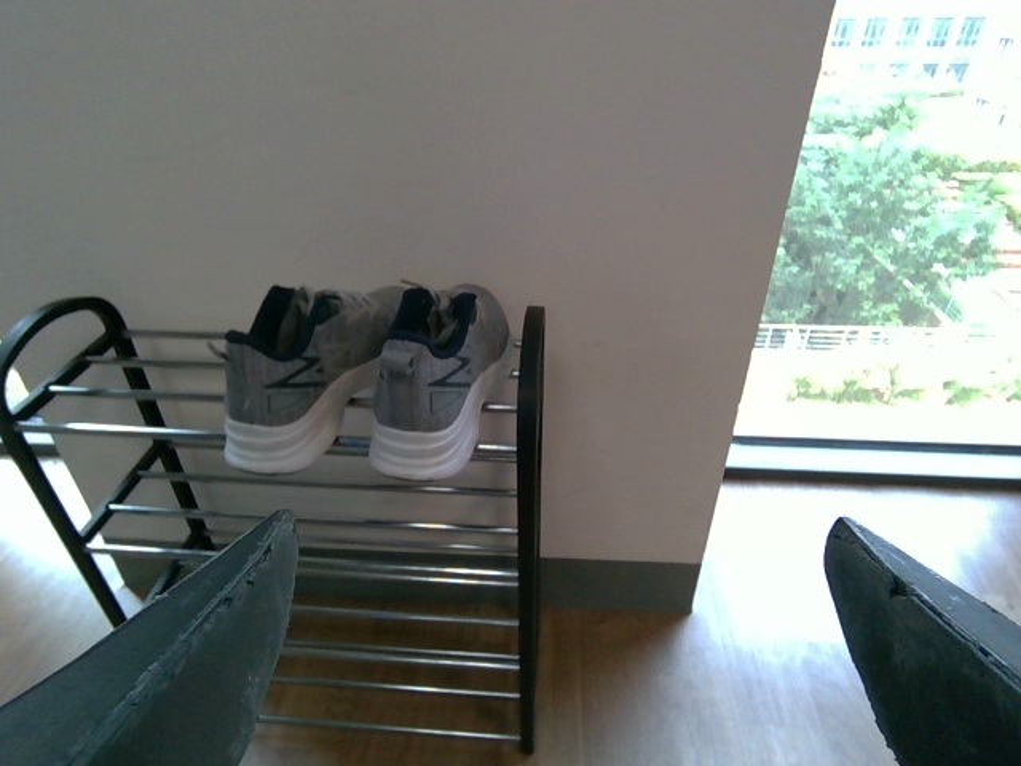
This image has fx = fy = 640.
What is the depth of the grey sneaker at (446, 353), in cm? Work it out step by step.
Actual size ≈ 15.2 cm
Endpoints: (400, 476), (472, 286)
Apparent size = √((472 − 400)² + (476 − 286)²) = 203 px
Depth = focal length × actual size ÷ apparent size = 640 × 15.2 ÷ 203 = 47.9 cm
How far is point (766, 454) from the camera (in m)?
1.284
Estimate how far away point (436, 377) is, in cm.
44.2
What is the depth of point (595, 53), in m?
0.478
